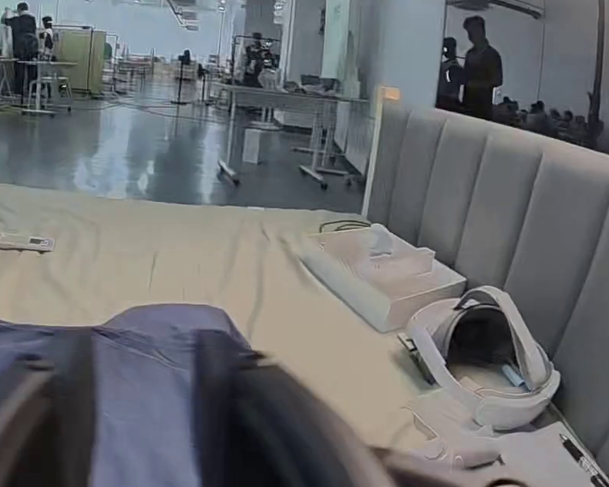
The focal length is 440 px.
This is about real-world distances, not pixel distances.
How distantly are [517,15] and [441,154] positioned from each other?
8.350 m

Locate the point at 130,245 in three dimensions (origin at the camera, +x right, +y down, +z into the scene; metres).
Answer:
(-0.366, 0.010, 0.888)

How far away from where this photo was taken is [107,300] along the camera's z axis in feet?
2.208

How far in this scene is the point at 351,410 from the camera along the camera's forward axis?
57.7 centimetres

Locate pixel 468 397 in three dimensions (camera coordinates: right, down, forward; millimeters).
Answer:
(234, 211, 577)

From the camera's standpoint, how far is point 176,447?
1.461 ft

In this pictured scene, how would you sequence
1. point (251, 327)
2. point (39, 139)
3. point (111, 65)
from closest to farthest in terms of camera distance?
point (251, 327), point (39, 139), point (111, 65)

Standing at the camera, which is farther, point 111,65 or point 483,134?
point 111,65

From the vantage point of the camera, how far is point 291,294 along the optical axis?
2.739 ft

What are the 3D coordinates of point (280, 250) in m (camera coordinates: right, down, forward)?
(-0.053, 0.015, 1.022)

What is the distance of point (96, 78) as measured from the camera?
19.338 ft

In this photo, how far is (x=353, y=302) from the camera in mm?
824

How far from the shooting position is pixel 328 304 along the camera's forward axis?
82.8 centimetres

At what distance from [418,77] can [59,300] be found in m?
2.933

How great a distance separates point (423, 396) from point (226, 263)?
0.482 m

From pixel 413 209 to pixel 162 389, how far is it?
0.757 metres

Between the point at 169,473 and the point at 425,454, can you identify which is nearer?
the point at 169,473

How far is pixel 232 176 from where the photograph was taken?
3419mm

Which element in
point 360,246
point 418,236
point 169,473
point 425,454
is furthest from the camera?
point 418,236

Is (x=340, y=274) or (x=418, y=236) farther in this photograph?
(x=418, y=236)

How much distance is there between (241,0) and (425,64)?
490.5cm

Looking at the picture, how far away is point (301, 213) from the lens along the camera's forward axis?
131.1cm

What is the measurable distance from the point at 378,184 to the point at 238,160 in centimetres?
302.4
